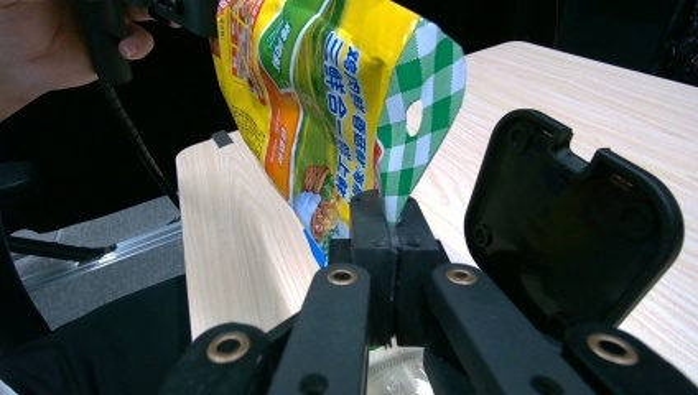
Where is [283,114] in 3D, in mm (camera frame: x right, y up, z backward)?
(-28, 37, -158)

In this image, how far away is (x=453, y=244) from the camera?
0.29 metres

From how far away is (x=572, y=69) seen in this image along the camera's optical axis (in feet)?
1.66

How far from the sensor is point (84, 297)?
113.9 centimetres

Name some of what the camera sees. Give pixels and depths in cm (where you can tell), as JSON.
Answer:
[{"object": "bag", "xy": [404, 124]}, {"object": "open black lid", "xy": [568, 223], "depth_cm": 11.5}]

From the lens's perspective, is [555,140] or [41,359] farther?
[41,359]

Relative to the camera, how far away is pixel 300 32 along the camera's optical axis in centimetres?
10.2

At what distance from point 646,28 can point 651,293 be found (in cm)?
138.0

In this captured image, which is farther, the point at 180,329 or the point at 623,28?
the point at 623,28

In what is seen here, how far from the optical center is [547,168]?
0.12 metres

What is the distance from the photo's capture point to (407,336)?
8.3 centimetres

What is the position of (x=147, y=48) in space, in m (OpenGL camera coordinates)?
(-0.149, 0.110, -0.263)

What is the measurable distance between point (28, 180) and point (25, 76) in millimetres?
186

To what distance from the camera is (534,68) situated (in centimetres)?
52.6

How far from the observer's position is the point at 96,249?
1.26 meters

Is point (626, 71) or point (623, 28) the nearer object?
point (626, 71)

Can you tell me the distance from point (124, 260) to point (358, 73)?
1.42 m

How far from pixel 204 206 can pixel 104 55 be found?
17.5 centimetres
